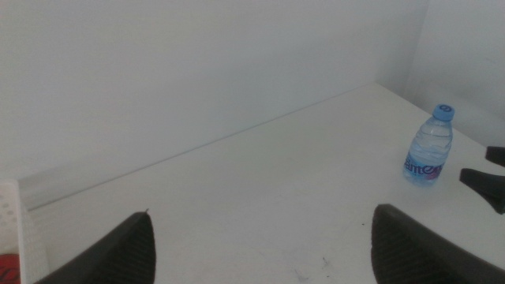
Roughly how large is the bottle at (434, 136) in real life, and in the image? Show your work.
Real size: about 15.6 cm
Edges: (415, 183), (447, 105)
Apparent size = sqrt((447 - 415)^2 + (183 - 105)^2) = 84 px
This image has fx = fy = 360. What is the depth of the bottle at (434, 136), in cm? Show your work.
Depth = focal length * real size / apparent size = 360 * 15.6 / 84 = 66.9 cm
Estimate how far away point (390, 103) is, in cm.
88.6
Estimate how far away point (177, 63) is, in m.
0.635
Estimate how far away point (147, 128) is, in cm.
68.7
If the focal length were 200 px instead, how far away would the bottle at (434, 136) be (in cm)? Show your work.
Depth = focal length * real size / apparent size = 200 * 15.6 / 84 = 37.1 cm
